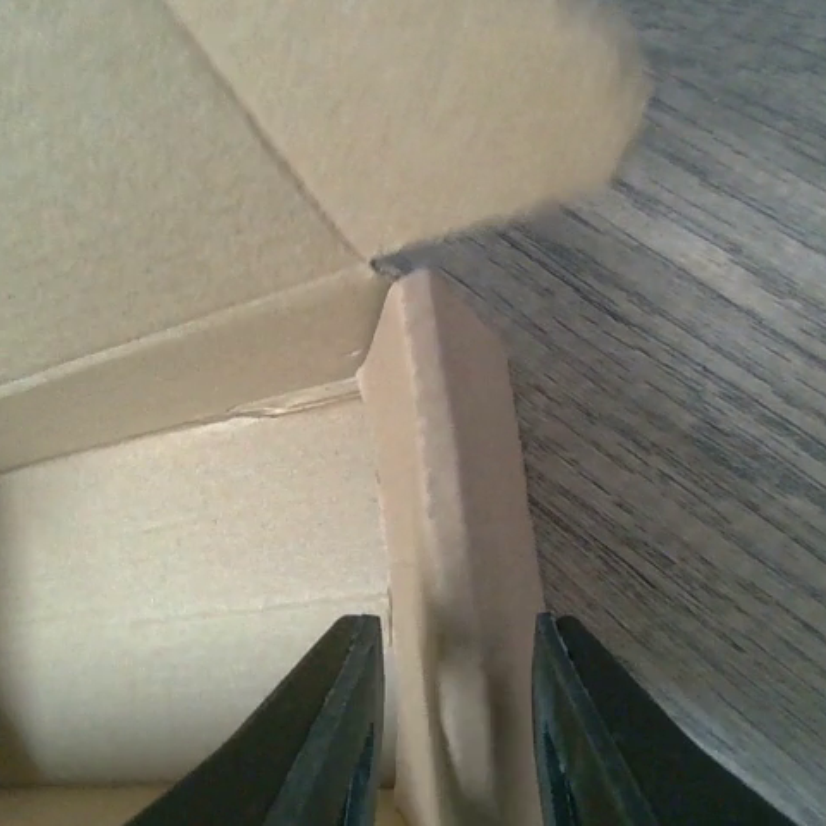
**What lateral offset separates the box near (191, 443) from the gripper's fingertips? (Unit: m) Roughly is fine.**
0.07 m to the left

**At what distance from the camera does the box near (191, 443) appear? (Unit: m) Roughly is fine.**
Approximately 0.18 m

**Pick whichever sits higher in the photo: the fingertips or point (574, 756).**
The fingertips

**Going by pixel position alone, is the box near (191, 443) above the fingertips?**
Yes

